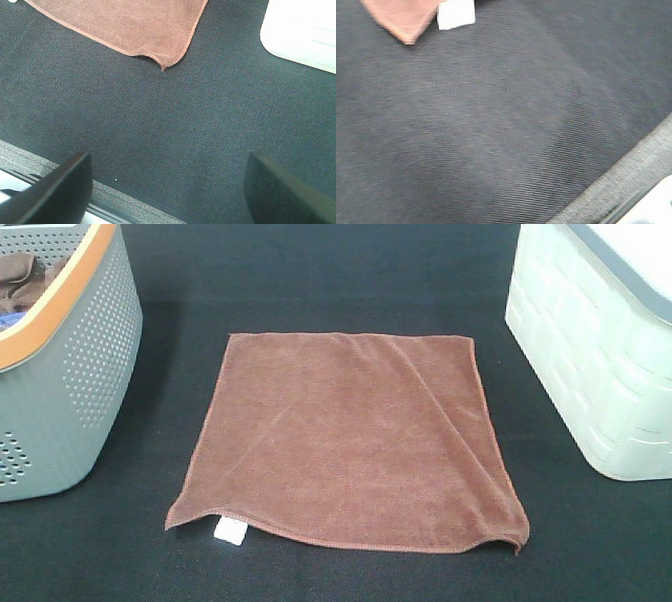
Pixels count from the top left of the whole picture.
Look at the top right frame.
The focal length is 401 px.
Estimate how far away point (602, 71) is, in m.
0.36
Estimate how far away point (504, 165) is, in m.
0.33
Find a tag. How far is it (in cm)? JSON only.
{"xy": [456, 13], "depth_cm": 36.8}
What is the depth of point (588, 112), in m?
0.35
